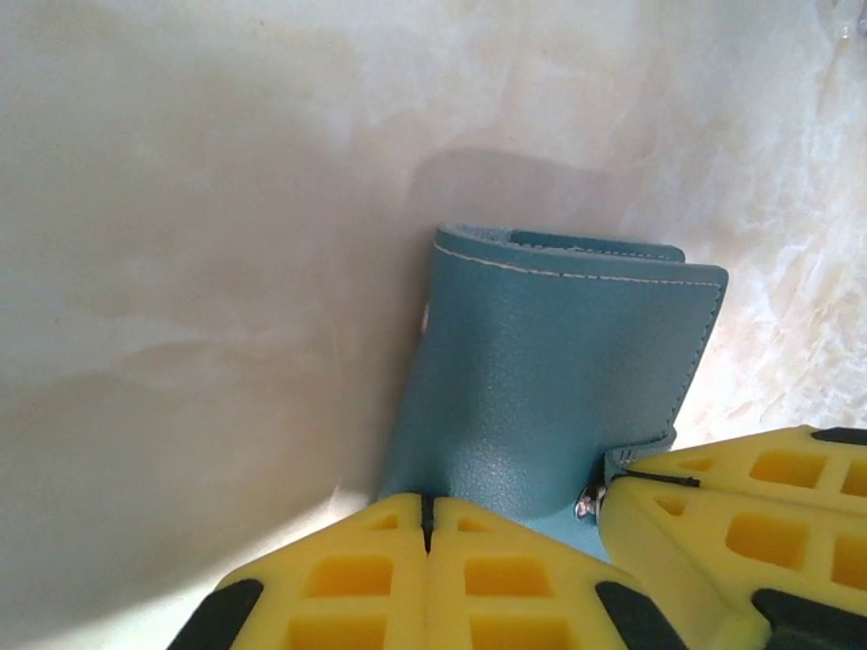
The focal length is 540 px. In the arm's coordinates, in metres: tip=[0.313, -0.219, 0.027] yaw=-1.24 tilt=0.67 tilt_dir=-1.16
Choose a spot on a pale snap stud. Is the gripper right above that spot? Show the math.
Pale snap stud: pixel (589, 505)
Spot straight below the gripper: (386, 485)
Offset right in the image ≈ 0.037 m
Offset up in the image ≈ -0.010 m
Image right, in the arm's axes = (cos(yaw), sin(yaw)) = (cos(-1.24), sin(-1.24)) = (0.325, -0.946)
Image up, in the arm's axes = (-sin(yaw), cos(yaw)) = (0.946, 0.325)
Move = offset right * image right + offset up * image up = 0.037 * (0.325, -0.946) + (-0.010) * (0.946, 0.325) = (0.003, -0.038) m
New position = tip + move = (0.313, -0.219) + (0.003, -0.038) = (0.316, -0.257) m
Length of the move = sqrt(0.003^2 + (-0.038)^2) = 0.038 m
Lined up (within 0.02 m)? 0.038 >= 0.02, so no
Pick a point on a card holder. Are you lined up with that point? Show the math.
Card holder: pixel (556, 352)
Spot straight below the gripper: (386, 485)
Offset right in the image ≈ 0.020 m
Offset up in the image ≈ 0.031 m
Image right, in the arm's axes = (cos(yaw), sin(yaw)) = (cos(-1.24), sin(-1.24)) = (0.325, -0.946)
Image up, in the arm's axes = (-sin(yaw), cos(yaw)) = (0.946, 0.325)
Move = offset right * image right + offset up * image up = 0.020 * (0.325, -0.946) + 0.031 * (0.946, 0.325) = (0.036, -0.009) m
New position = tip + move = (0.313, -0.219) + (0.036, -0.009) = (0.349, -0.228) m
Length of the move = sqrt(0.036^2 + (-0.009)^2) = 0.037 m
Lined up (within 0.02 m)? 0.037 >= 0.02, so no
